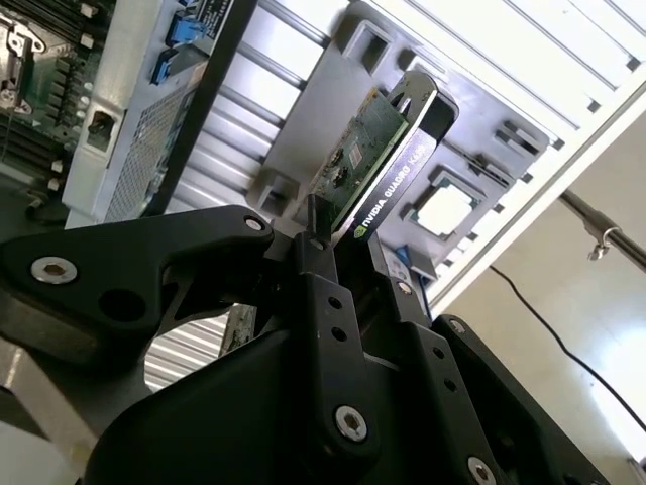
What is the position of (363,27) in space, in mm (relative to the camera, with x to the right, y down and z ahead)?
(30, -153, 284)

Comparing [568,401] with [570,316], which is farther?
[568,401]

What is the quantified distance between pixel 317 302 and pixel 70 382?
46mm

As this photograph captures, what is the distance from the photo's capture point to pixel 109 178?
218 mm

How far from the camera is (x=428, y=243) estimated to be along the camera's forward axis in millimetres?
421

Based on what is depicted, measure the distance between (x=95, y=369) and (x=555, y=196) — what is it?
43.7 cm

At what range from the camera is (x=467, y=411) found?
7.6 centimetres

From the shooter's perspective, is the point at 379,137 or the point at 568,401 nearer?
the point at 379,137

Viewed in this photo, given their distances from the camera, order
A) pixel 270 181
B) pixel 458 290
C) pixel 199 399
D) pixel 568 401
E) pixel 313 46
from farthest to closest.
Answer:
pixel 568 401
pixel 458 290
pixel 270 181
pixel 313 46
pixel 199 399

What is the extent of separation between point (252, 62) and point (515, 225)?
0.31m

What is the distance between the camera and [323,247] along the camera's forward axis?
0.12 metres

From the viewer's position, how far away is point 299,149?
37.1cm

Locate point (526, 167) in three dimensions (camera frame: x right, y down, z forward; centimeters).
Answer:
(19.3, -7.0, 37.5)

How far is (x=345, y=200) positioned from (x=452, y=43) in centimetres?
26.5

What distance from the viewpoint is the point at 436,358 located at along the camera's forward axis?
8.8cm

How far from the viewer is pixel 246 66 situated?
0.34 metres

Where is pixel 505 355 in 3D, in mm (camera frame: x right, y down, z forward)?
(839, 519, 1816)

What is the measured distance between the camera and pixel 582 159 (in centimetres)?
37.8

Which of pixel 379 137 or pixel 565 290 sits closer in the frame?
pixel 379 137

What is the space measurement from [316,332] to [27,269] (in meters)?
0.05

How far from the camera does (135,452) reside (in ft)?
0.17

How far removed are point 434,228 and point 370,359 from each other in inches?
12.84

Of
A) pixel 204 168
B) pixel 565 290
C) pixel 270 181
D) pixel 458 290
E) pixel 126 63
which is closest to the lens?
pixel 126 63
